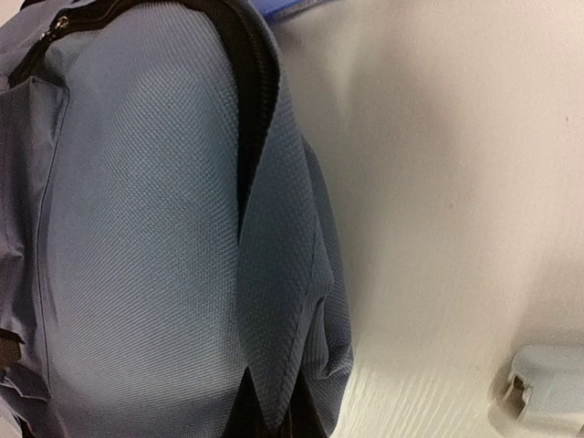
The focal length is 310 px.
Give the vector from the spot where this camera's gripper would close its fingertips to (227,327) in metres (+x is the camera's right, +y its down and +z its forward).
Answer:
(-0.024, -0.011, 0.019)

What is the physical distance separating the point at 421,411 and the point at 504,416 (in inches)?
1.52

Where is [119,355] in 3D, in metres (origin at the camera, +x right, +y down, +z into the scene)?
(-0.082, 0.067, 0.130)

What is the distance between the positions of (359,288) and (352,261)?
0.012 meters

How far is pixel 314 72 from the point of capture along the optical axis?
129mm

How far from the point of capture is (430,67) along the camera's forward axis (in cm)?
11.4

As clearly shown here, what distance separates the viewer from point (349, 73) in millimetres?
124

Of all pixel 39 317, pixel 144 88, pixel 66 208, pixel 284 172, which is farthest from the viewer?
pixel 39 317

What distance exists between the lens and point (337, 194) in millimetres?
127

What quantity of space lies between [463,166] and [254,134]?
8.3cm

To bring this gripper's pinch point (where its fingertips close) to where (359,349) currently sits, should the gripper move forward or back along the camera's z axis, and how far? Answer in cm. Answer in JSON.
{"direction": "forward", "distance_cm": 2.9}

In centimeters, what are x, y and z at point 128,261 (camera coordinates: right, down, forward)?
(-6.5, 1.7, 11.9)

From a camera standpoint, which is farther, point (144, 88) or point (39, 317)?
point (39, 317)

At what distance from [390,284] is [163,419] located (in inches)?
5.22

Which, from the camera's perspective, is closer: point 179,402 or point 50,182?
point 179,402

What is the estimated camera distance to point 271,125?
89 millimetres

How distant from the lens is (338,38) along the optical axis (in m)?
0.125

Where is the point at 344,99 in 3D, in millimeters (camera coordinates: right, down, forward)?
(25, -51, 125)

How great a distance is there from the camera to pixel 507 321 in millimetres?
105

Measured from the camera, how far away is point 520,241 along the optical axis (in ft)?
0.341

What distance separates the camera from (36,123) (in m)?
0.152

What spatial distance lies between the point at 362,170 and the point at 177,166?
7.2 centimetres

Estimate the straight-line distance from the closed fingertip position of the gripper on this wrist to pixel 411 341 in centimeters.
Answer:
5.5

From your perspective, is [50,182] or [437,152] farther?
[50,182]

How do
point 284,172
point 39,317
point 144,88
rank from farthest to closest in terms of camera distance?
point 39,317, point 144,88, point 284,172

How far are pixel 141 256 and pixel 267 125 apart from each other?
0.236 feet

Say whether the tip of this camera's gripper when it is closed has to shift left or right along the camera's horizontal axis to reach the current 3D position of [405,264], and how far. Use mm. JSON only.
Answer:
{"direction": "right", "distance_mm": 46}
